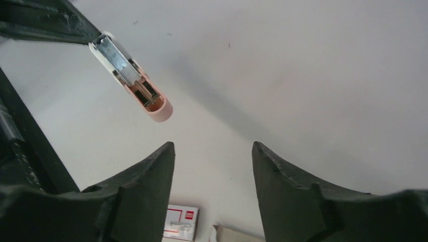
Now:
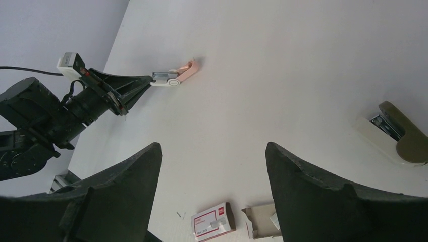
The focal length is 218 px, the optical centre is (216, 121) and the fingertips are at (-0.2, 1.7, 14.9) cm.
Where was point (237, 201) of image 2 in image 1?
[208, 214]
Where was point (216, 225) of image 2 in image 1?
[176, 227]
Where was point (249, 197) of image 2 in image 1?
[222, 214]
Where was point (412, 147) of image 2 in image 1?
out of view
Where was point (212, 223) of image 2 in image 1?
[173, 222]
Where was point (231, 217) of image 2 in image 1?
[196, 227]
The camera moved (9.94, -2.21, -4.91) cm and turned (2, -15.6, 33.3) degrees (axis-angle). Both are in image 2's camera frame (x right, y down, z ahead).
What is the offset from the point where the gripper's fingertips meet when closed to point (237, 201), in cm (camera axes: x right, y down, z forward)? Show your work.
In image 1: (208, 214)
Lens distortion: small
With the camera's turn undone = (208, 214) rotated by (-2, 15.6, -33.3) degrees = (325, 199)
Parallax in x = 325 - 237 = 88 px
Pixels from centre = 325 - 216 = 109 px
Depth = (focal length * move right - pixels from centre * move ahead) / parallax = (218 * 9.94 - 109 * (-4.91)) / 88 = (2166.92 - (-535.19)) / 88 = 2702.11 / 88 = 30.7 cm
Right of the camera = (x - centre x) * depth / focal length = (237 - 216) * 30.7 / 218 = 3.0 cm
Down from the camera = (y - centre y) * depth / focal length = (201 - 121) * 30.7 / 218 = 11.3 cm
From the fingertips = (right, down, depth) - fingertips = (3.0, 11.3, 30.7) - (-0.2, 1.7, 14.9) = (3.2, 9.6, 15.8) cm
Between the fingers? no
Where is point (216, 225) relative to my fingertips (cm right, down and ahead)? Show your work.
In image 1: (176, 227)
Lens distortion: small
With the camera's turn undone = (176, 227) rotated by (-2, 15.6, -33.3) degrees = (302, 227)
Parallax in x = 302 - 216 = 86 px
Pixels from centre = 302 - 216 = 86 px
Depth = (focal length * move right - pixels from centre * move ahead) / parallax = (218 * 9.94 - 86 * (-4.91)) / 86 = (2166.92 - (-422.26)) / 86 = 2589.18 / 86 = 30.1 cm
Right of the camera = (x - centre x) * depth / focal length = (216 - 216) * 30.1 / 218 = 0.0 cm
Down from the camera = (y - centre y) * depth / focal length = (225 - 121) * 30.1 / 218 = 14.4 cm
From the fingertips = (right, down, depth) - fingertips = (0.0, 14.4, 30.1) - (-0.2, 1.7, 14.9) = (0.2, 12.7, 15.2) cm
Between the fingers? no
